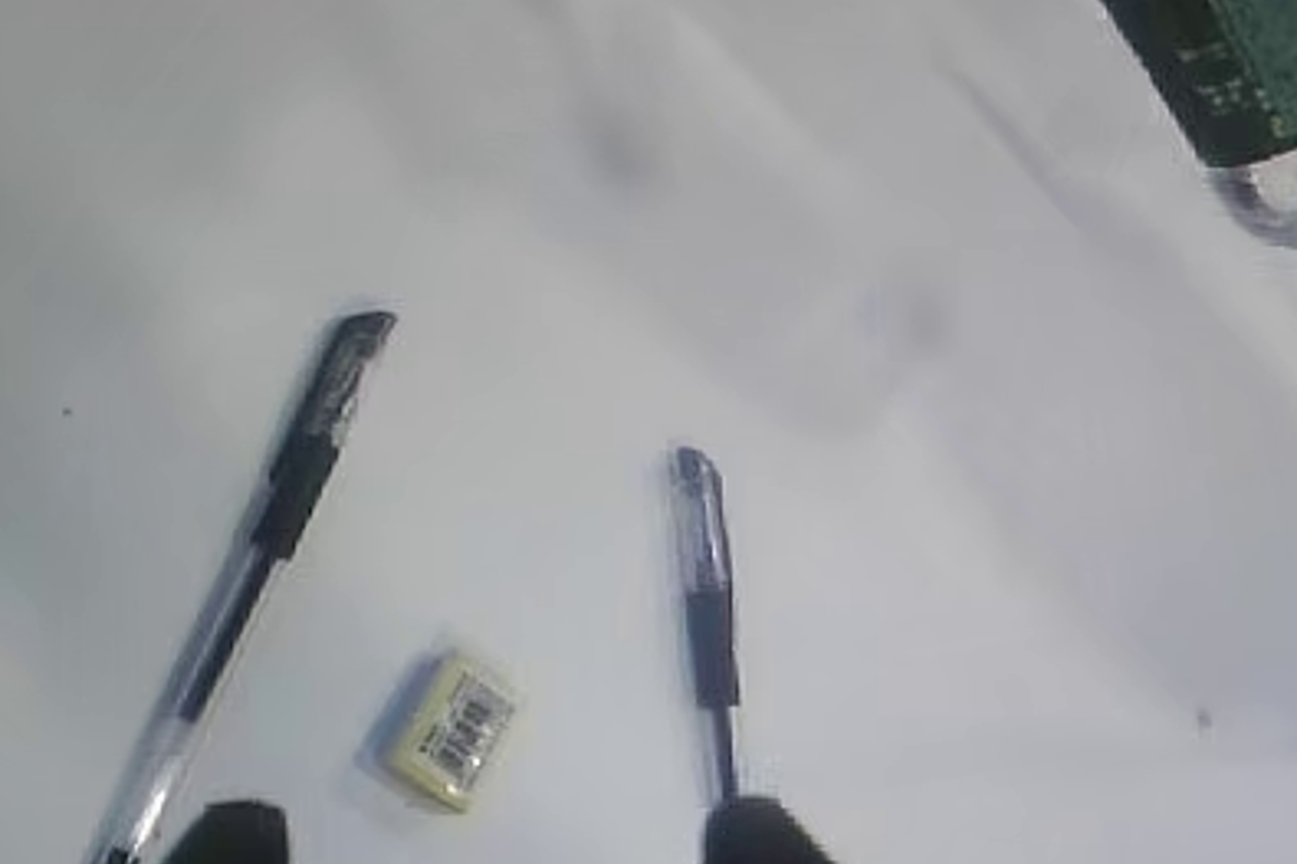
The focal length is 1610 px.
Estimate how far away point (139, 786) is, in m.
0.35
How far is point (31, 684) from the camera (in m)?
0.35
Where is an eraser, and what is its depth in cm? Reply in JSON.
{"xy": [451, 730], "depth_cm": 37.1}
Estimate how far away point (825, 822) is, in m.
0.42
